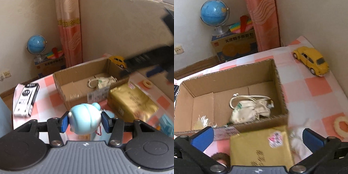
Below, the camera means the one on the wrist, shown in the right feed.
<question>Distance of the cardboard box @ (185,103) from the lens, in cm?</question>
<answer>Its depth is about 29.7 centimeters.</answer>
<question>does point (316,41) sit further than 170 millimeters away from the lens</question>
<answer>yes</answer>
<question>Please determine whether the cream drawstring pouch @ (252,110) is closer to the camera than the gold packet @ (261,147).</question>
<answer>no</answer>
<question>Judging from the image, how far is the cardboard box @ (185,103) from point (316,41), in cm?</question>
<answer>About 39.8 centimeters apart.</answer>
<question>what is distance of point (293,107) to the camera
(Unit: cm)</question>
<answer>It's roughly 28.9 centimeters from the lens.</answer>
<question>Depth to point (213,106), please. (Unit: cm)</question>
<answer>The depth is 31.8 centimeters.</answer>
